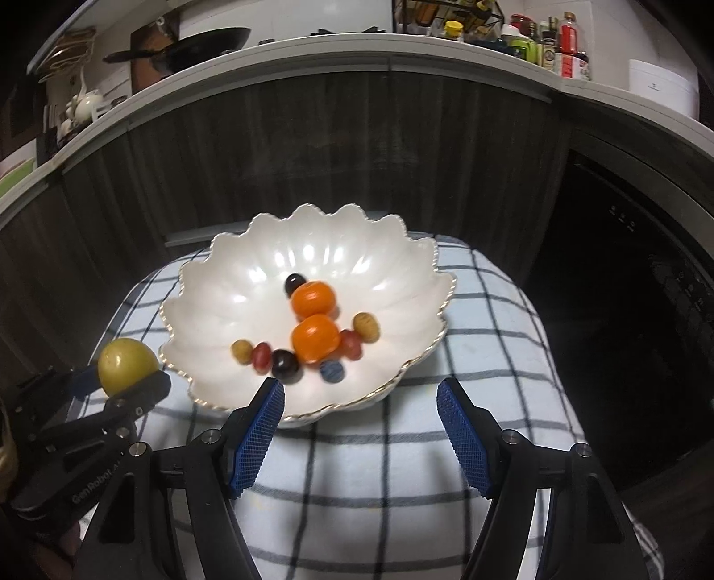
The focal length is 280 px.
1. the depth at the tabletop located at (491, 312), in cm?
~29.0 cm
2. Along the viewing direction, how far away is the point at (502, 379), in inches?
~9.0 in
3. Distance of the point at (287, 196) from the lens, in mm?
~543 mm
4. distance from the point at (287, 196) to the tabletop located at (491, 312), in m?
~0.466 m
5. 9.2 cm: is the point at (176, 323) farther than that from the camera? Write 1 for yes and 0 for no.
1
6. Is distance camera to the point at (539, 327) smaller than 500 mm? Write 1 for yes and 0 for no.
1
